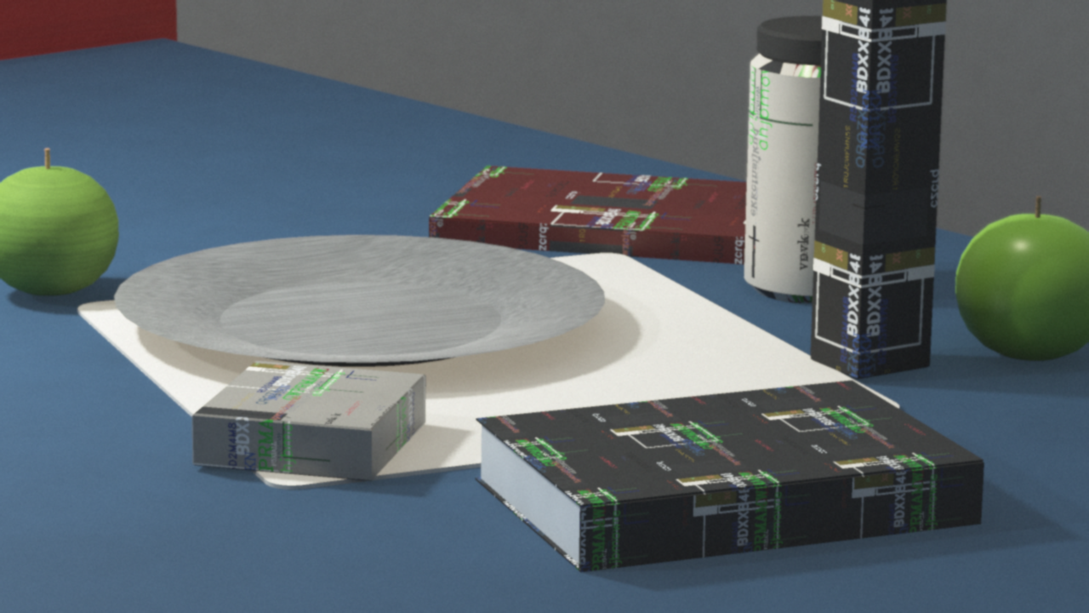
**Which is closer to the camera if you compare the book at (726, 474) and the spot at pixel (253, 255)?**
the book at (726, 474)

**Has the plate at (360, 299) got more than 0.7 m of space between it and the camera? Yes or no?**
yes

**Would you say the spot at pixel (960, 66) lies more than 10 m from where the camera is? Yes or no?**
no

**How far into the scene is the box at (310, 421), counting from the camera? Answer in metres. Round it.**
about 1.3 m

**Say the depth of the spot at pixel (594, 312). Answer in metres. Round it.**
about 1.5 m

